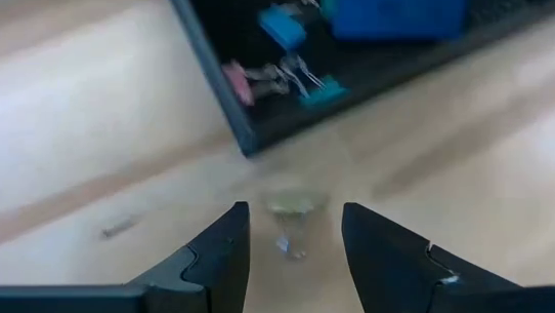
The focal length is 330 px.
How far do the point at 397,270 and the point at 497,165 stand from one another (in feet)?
0.29

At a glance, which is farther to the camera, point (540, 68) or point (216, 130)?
point (540, 68)

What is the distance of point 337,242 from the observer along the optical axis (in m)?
0.12

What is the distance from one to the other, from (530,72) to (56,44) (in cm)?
19.3

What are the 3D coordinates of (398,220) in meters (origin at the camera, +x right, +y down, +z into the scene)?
(0.045, 0.024, 0.124)

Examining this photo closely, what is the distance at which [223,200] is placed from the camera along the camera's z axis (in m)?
0.12

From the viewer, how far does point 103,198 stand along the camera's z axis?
0.11 m

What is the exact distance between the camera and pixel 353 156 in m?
0.13

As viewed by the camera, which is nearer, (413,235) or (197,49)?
(413,235)

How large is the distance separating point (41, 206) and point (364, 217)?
0.11 meters

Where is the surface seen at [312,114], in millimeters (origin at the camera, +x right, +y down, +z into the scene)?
(13, -16, 124)

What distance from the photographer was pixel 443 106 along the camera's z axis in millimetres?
135

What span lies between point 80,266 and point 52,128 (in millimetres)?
50

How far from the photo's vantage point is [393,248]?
0.07m

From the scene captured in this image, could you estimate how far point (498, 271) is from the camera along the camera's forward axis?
12.4 centimetres

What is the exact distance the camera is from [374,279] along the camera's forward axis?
0.08 meters

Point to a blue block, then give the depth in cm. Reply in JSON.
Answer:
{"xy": [392, 4], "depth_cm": 12.6}
